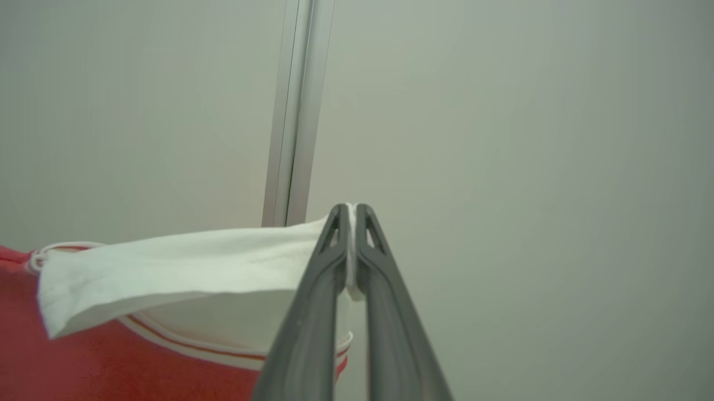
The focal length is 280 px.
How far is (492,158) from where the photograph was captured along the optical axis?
41.0cm

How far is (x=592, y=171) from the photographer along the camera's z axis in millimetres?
402

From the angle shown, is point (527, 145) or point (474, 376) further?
point (474, 376)

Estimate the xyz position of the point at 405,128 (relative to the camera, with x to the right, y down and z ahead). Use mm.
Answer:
(76, -104, 412)

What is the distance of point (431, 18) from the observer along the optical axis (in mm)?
387

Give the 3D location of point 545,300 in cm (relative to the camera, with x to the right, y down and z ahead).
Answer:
(31.0, 16.9, 43.4)

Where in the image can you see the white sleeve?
[184, 262]

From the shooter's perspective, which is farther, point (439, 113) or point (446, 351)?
point (446, 351)

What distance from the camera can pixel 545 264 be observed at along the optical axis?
427mm

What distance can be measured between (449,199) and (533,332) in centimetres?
27.1

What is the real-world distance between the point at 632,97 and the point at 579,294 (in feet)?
1.03

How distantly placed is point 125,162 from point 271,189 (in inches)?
10.08

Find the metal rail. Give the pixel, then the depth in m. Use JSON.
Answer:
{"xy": [295, 111], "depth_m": 0.422}

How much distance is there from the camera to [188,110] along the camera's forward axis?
42.9 centimetres

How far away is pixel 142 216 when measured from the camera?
457 mm

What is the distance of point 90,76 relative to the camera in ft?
1.41

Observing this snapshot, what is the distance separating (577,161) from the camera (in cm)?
40.1

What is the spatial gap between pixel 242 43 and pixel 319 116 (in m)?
0.16
